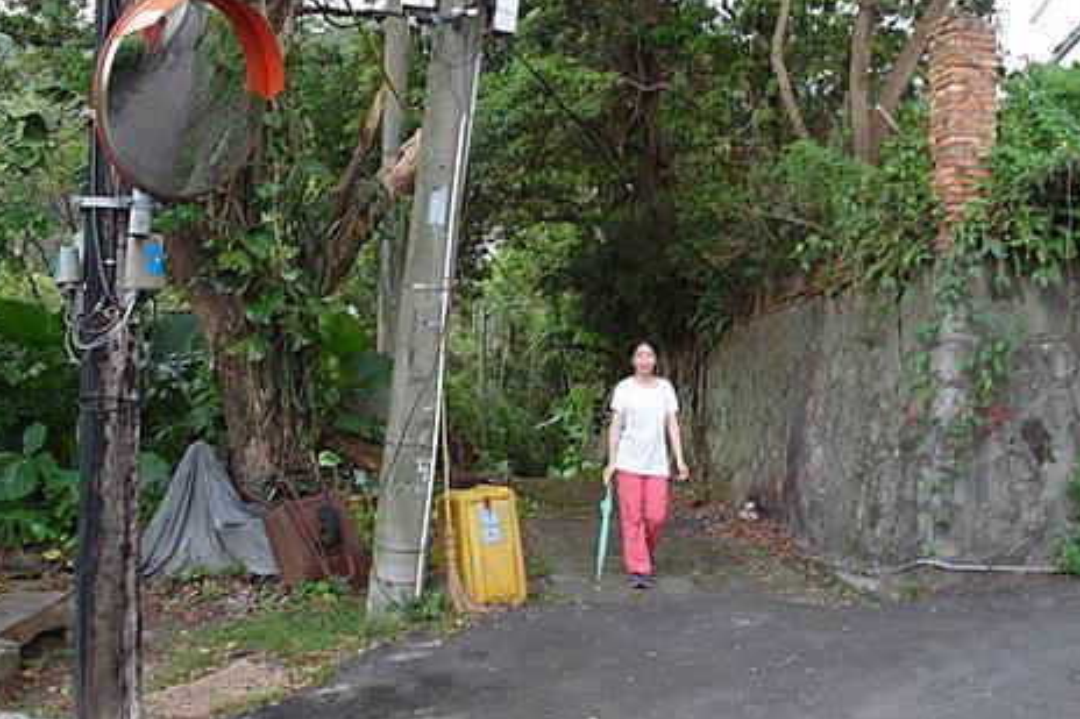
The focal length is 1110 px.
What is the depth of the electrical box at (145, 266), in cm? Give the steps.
Opposite edges: (150, 235), (150, 292)
Real size ≈ 26.4 cm
Apparent size = 292 − 235 = 57 px
Distance from the camera = focal length × real size / apparent size = 1110 × 26.4 / 57 = 514.1 cm
